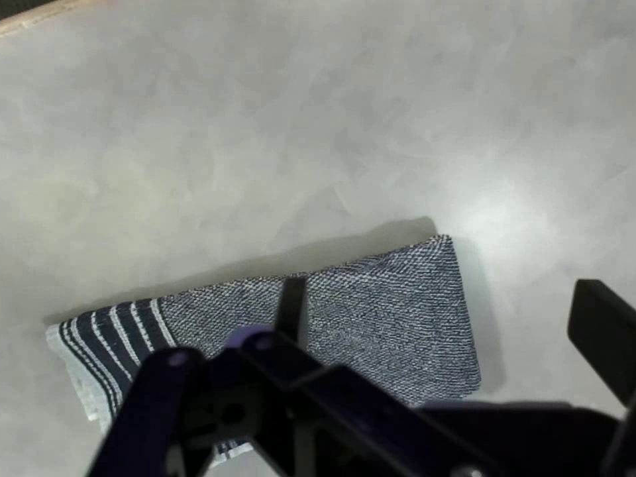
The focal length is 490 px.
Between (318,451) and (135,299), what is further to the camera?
(135,299)

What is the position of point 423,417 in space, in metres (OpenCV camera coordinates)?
(0.018, 0.031, 0.082)

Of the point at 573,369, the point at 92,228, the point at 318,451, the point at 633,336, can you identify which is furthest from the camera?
the point at 573,369

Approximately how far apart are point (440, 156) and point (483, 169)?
0.133 feet

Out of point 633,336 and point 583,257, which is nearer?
point 633,336

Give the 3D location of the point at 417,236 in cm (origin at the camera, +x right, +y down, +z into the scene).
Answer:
(9.1, -0.2, 44.0)

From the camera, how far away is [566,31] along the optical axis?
15.13 inches

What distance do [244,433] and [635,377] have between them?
10.1 centimetres

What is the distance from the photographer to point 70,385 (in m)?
0.494

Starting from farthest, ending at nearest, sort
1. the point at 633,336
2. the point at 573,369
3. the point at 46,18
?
1. the point at 573,369
2. the point at 46,18
3. the point at 633,336

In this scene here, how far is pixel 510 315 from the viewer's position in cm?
46.4

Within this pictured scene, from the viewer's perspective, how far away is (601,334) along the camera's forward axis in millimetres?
135

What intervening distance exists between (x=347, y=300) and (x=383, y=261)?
48mm

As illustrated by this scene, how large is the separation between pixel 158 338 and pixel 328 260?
0.167 meters

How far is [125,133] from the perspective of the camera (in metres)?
0.416

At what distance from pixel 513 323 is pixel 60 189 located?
43.1 cm

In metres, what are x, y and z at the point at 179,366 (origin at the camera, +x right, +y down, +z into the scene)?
(-0.029, 0.027, 0.106)

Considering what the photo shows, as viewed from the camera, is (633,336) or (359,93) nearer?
(633,336)

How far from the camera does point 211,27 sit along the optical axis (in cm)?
39.0

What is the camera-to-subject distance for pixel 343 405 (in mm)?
87

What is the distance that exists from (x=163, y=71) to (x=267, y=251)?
0.171 meters

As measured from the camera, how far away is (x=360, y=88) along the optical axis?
0.401 metres

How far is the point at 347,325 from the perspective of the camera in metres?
0.444
